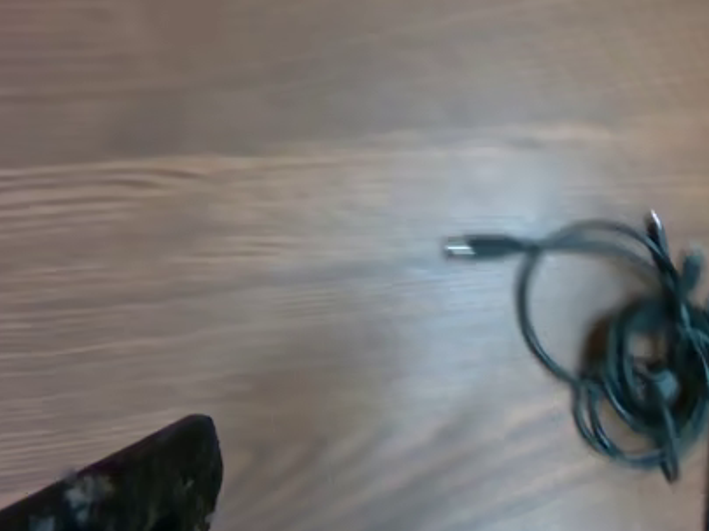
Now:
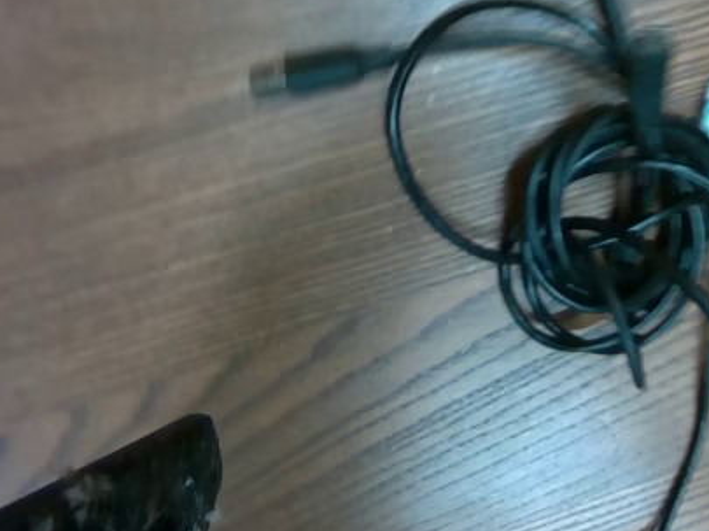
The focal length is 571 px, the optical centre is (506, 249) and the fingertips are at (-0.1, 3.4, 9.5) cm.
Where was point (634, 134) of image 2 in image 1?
[674, 310]
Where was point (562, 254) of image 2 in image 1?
[626, 378]
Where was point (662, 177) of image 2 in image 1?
[690, 339]
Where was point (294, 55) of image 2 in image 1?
[471, 236]
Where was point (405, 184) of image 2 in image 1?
[523, 327]
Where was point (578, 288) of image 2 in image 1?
[632, 405]
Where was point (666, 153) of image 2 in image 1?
[691, 325]
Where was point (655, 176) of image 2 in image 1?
[685, 337]
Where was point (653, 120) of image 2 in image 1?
[685, 304]
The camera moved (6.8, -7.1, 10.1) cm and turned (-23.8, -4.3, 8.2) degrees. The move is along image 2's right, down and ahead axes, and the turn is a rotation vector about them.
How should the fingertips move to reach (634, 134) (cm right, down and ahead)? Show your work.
In image 1: (674, 310)
Lens distortion: small
Corrected for the turn = (674, 310) rotated by (23.8, 4.3, -8.2) degrees = (722, 35)
Disparity in y = 35 - 134 = -99 px
Pixels from centre = 35 - 249 = -214 px
Depth = (focal length · move down - pixels from centre · move ahead) / disparity = (571 · (-7.1) - (-214) · 10.1) / (-99) = (-4054.1 - (-2161.4)) / (-99) = -1892.7 / (-99) = 19.1 cm
Right of the camera = (x - centre x) · depth / focal length = (634 - 506) · 19.1 / 571 = 4.3 cm
Down from the camera = (y - centre y) · depth / focal length = (134 - 249) · 19.1 / 571 = -3.8 cm
From the fingertips = (right, down, depth) - fingertips = (4.3, -3.8, 19.1) - (-0.1, 3.4, 9.5) = (4.4, -7.2, 9.6) cm
Would the fingertips close on that exact spot? no
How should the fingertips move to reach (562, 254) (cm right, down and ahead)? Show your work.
In image 1: (626, 378)
Lens distortion: small
Corrected for the turn = (626, 378) rotated by (23.8, 4.3, -8.2) degrees = (672, 116)
Disparity in y = 116 - 254 = -138 px
Pixels from centre = 116 - 249 = -133 px
Depth = (focal length · move down - pixels from centre · move ahead) / disparity = (571 · (-7.1) - (-133) · 10.1) / (-138) = (-4054.1 - (-1343.3)) / (-138) = -2710.8 / (-138) = 19.6 cm
Right of the camera = (x - centre x) · depth / focal length = (562 - 506) · 19.6 / 571 = 1.9 cm
Down from the camera = (y - centre y) · depth / focal length = (254 - 249) · 19.6 / 571 = 0.2 cm
From the fingertips = (right, down, depth) - fingertips = (1.9, 0.2, 19.6) - (-0.1, 3.4, 9.5) = (2.0, -3.2, 10.1) cm
Would the fingertips close on that exact spot? no
